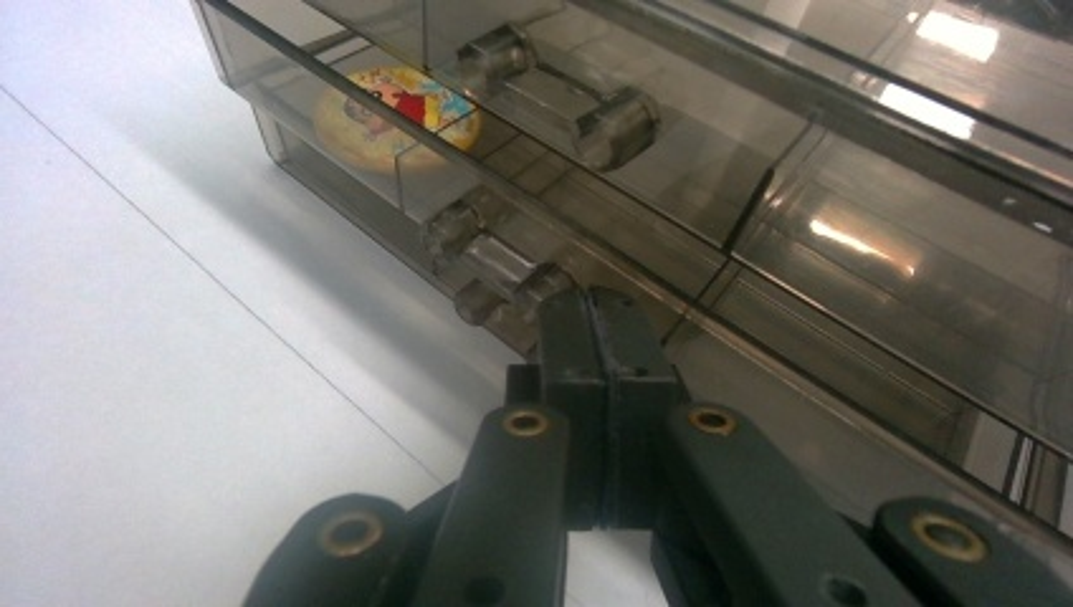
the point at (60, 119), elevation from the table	0 mm.
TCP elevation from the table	46 mm.
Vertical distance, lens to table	140 mm.
